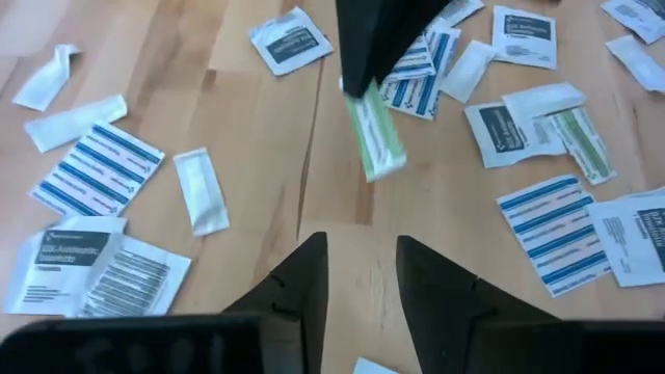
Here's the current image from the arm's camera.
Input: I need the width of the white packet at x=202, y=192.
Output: roughly 2.2 centimeters
